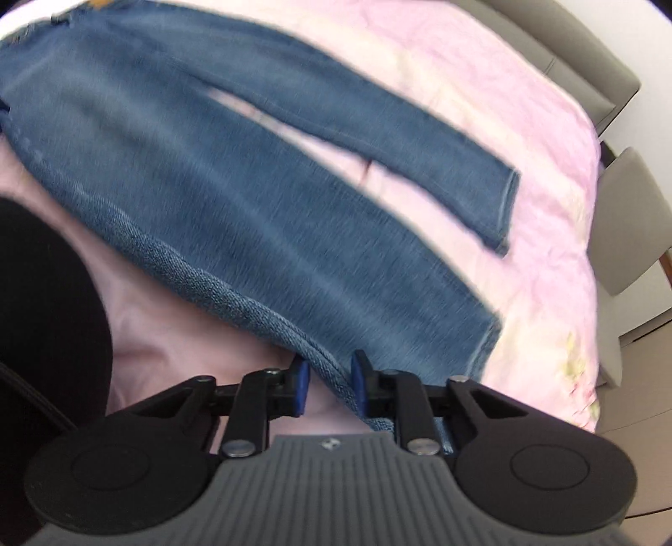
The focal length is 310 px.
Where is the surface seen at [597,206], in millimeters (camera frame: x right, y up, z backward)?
(781, 234, -678)

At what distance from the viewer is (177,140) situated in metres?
0.231

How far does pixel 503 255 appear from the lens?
314mm

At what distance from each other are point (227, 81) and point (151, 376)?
31.2cm

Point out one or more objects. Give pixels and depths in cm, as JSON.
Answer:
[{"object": "pink bedspread", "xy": [524, 138], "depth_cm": 50.8}]

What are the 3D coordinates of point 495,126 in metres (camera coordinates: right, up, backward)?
(0.295, 0.293, -0.474)

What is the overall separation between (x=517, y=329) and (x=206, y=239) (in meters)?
0.283

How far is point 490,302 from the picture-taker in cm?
27.3

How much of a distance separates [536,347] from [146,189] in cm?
37.5

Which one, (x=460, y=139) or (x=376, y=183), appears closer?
(x=376, y=183)

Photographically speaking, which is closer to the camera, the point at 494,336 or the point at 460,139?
the point at 494,336

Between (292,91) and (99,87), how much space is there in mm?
228

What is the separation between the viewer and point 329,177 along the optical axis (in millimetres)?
269

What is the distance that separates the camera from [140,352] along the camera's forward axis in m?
0.165

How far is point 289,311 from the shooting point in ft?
0.669

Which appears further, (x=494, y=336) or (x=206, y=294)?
(x=494, y=336)

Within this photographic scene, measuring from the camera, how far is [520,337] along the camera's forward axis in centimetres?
26.3

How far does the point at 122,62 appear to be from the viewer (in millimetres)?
241
